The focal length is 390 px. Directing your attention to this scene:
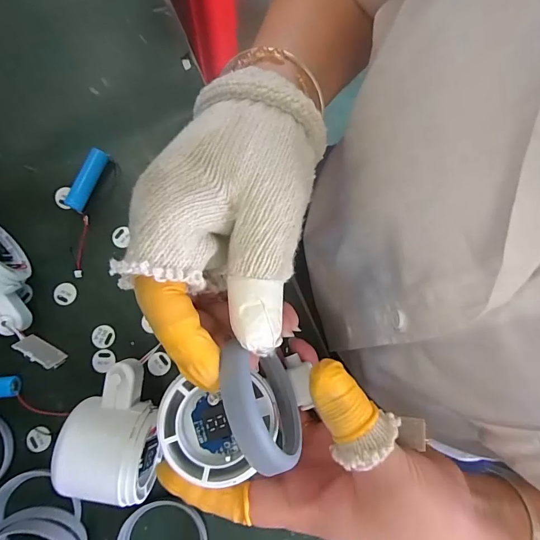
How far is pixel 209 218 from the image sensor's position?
0.162 m

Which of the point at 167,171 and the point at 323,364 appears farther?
the point at 323,364

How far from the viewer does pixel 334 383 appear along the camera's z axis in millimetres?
181

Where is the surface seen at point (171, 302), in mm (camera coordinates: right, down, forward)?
(-38, 13, 153)

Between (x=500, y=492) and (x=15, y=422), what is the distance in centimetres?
31.8

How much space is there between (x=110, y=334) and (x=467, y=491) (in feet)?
0.821

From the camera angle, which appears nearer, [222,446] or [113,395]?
[222,446]

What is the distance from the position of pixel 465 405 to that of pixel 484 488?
63 mm

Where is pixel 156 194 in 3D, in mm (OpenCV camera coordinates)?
(-45, -29, 155)

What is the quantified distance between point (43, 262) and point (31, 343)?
7.7 cm

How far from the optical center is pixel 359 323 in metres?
0.282

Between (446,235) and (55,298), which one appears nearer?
(446,235)

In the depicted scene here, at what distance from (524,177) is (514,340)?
0.067m

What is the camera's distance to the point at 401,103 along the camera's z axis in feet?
0.634

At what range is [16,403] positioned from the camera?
0.942 feet

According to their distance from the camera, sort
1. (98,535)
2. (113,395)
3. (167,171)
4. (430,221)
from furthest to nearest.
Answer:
(98,535) → (113,395) → (430,221) → (167,171)

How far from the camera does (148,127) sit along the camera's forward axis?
332mm

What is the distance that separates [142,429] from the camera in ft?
0.783

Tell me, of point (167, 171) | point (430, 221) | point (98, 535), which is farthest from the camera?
point (98, 535)

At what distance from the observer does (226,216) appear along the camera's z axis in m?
0.167

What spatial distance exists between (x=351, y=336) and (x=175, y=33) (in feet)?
0.979

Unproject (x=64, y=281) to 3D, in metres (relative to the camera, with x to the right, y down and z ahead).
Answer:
(-0.159, 0.009, 0.305)

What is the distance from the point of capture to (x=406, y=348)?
230mm
